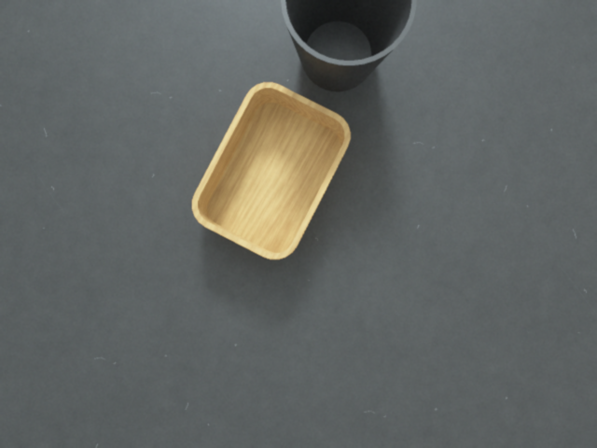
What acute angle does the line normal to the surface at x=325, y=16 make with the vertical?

81 deg

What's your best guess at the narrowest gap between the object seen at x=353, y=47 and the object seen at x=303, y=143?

0.02 metres

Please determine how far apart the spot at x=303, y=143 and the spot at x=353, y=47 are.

0.09 metres

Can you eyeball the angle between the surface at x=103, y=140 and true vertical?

90 deg

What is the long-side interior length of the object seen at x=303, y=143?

0.11 metres

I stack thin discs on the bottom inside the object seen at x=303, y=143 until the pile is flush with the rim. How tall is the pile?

0.03 metres

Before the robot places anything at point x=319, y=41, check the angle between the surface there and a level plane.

0 deg

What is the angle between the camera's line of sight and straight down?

3 deg

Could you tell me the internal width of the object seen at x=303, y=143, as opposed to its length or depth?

0.07 metres

